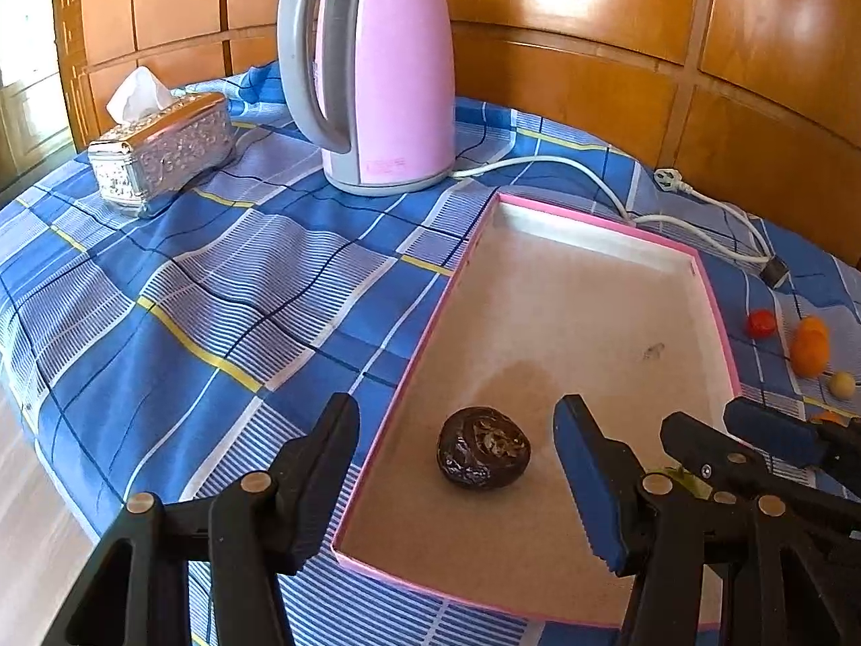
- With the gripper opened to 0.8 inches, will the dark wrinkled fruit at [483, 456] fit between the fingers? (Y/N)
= N.
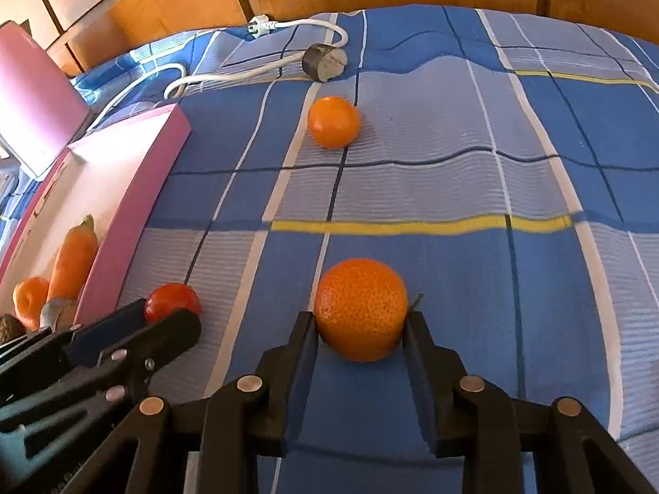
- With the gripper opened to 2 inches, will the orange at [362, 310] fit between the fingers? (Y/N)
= Y.
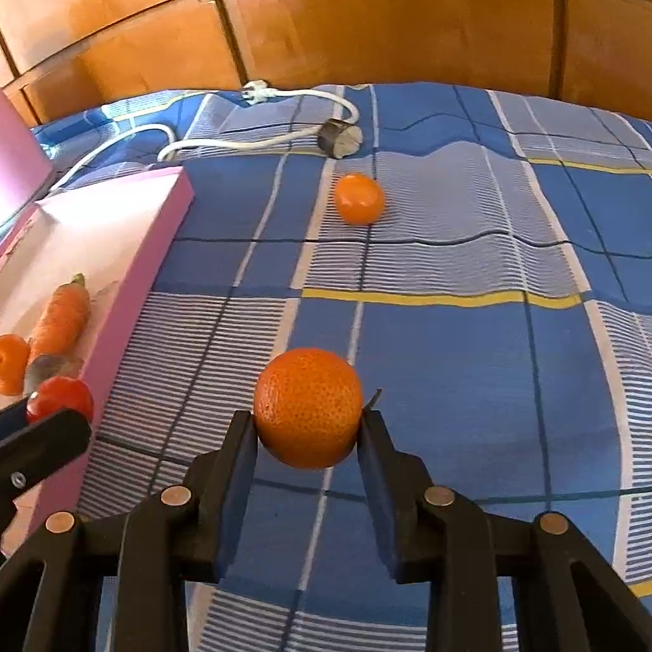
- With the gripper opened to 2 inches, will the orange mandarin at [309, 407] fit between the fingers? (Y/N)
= Y.
